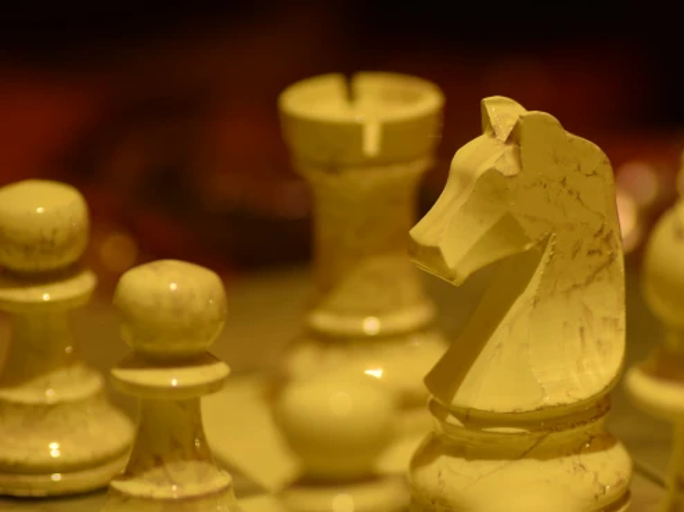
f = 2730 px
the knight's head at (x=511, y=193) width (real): 2.9 centimeters
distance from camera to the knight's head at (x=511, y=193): 38.0 centimeters
